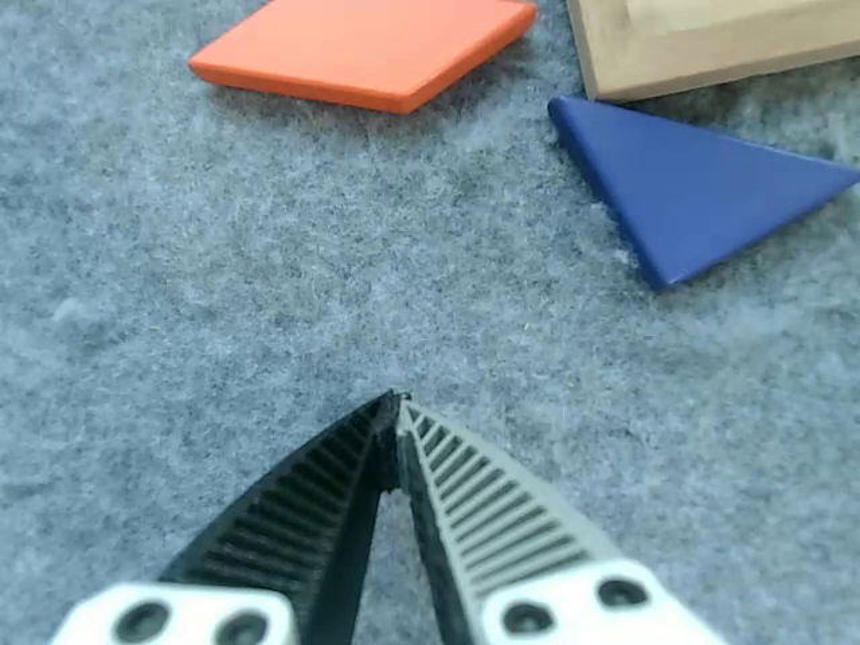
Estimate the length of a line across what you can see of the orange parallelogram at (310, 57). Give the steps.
True span ~ 6.4 cm
Edge pixels: (191, 57), (492, 57)
Span in the image = 492 - 191 = 301 px
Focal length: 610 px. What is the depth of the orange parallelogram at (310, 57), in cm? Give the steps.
Distance = focal length * true span / span in the image = 610 * 6.4 / 301 = 13.0 cm
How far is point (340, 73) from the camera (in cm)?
12.6
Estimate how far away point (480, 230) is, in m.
0.13
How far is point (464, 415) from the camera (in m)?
0.13
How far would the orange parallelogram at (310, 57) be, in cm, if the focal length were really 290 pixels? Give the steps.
Distance = focal length * true span / span in the image = 290 * 6.4 / 301 = 6.2 cm
